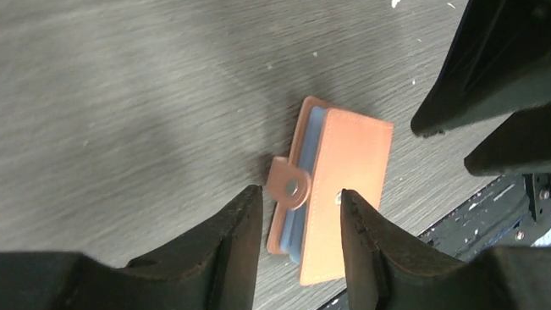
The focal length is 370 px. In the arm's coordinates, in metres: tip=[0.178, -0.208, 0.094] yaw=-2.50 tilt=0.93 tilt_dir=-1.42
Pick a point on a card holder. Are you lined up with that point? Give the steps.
Card holder: pixel (355, 139)
Going straight down, the gripper lands at: (228, 168)
Error right in the picture ≈ 0.068 m
Error up in the picture ≈ 0.017 m
Picture right, in the arm's axes = (cos(yaw), sin(yaw)) = (cos(-2.50), sin(-2.50)) = (-0.801, -0.598)
Picture up, in the arm's axes = (-sin(yaw), cos(yaw)) = (0.598, -0.801)
Move = error right * picture right + error up * picture up = 0.068 * (-0.801, -0.598) + 0.017 * (0.598, -0.801) = (-0.044, -0.054) m
Goal = tip + move = (0.178, -0.208) + (-0.044, -0.054) = (0.134, -0.262) m
Length of the move = sqrt((-0.044)^2 + (-0.054)^2) = 0.070 m
Lined up (within 0.02 m)? 0.070 >= 0.02, so no
